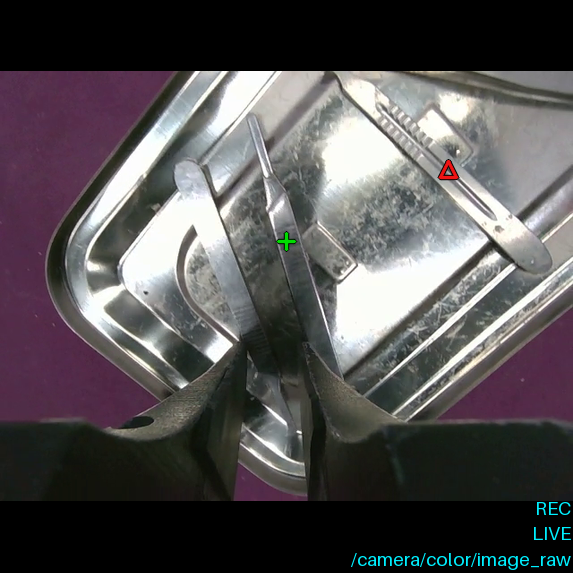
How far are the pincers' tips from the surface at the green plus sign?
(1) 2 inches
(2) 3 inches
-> (1) 2 inches
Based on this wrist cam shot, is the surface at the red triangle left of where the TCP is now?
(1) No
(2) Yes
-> (1) No
